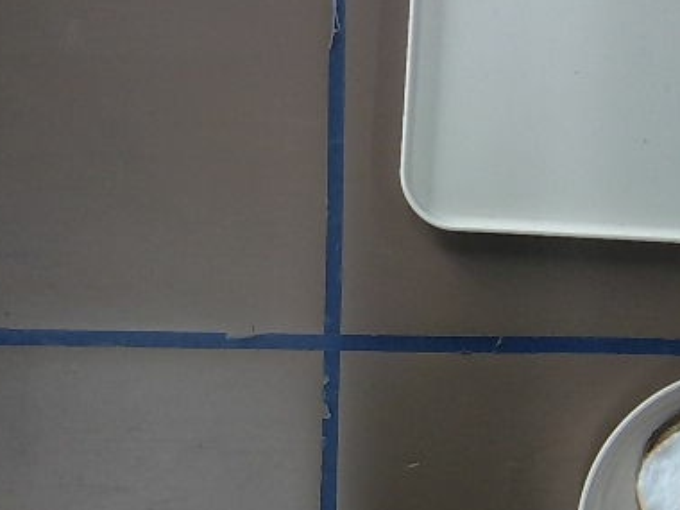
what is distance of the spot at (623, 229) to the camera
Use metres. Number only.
0.50
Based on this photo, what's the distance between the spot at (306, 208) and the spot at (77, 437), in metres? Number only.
0.20
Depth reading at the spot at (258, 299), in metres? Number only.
0.50
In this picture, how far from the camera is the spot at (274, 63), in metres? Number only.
0.51
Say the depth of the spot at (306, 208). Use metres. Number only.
0.51
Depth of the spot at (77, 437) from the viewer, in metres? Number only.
0.50
